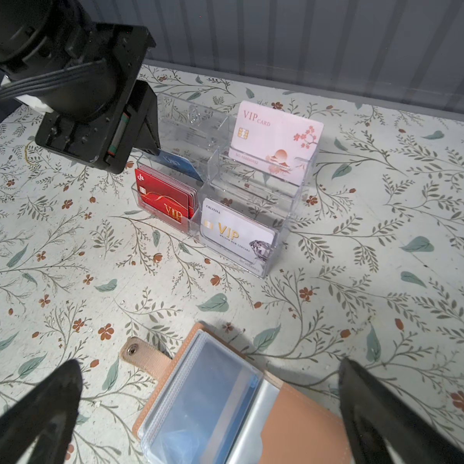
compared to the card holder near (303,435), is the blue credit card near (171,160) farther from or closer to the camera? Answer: farther
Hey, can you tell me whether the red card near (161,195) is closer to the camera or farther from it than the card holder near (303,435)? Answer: farther
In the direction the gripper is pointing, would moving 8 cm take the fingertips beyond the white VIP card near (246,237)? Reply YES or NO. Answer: NO.
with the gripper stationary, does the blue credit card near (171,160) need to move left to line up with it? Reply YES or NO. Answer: NO.
